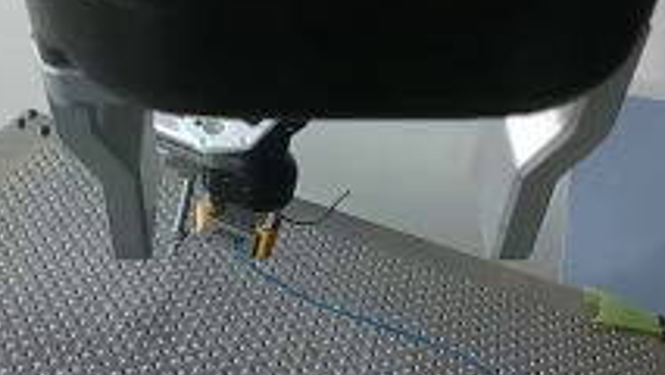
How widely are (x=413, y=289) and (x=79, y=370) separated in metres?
0.390

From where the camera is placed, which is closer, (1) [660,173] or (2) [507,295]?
(2) [507,295]

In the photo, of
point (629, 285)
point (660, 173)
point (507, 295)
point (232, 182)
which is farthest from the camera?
point (660, 173)

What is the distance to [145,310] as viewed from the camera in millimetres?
864

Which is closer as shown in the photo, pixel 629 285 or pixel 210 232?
pixel 210 232

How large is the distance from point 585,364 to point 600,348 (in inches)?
1.60

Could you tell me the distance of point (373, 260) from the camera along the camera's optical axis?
1050 millimetres

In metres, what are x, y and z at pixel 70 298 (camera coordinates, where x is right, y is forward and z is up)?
(-0.240, 0.851, -0.102)

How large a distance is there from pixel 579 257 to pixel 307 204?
34.6cm

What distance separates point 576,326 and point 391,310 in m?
0.212

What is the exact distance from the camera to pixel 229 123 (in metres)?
0.619

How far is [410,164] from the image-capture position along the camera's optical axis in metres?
1.594

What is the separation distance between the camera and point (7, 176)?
3.269ft

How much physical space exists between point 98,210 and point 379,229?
12.90 inches

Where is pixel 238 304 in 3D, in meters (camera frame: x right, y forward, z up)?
(-0.091, 0.913, -0.113)

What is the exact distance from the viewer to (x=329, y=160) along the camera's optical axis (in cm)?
160.8

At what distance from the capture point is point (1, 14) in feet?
5.261

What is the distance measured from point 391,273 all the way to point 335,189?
60.3cm

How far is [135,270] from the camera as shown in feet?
2.996

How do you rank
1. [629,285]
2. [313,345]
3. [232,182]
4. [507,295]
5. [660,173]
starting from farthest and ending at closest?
1. [660,173]
2. [629,285]
3. [507,295]
4. [313,345]
5. [232,182]

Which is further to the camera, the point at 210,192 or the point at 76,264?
the point at 76,264

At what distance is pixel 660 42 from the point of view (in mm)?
1593

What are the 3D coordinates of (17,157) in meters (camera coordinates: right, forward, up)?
(-0.350, 1.031, 0.033)
